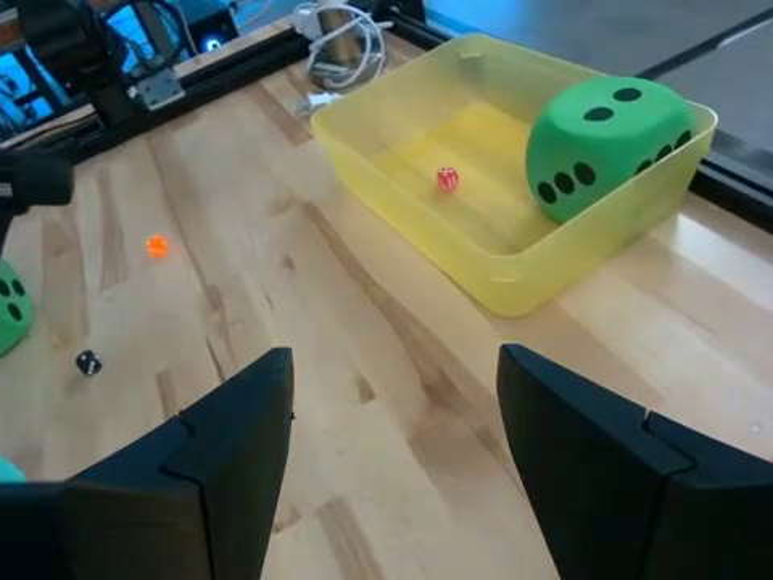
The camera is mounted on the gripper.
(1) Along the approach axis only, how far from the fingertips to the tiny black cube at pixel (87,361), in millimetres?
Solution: 257
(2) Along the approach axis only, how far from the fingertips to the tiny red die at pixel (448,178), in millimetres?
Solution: 350
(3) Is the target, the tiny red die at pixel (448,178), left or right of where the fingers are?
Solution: right
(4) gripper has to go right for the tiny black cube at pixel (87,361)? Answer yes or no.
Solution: no
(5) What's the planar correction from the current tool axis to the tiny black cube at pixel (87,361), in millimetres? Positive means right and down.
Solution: [-218, 137]
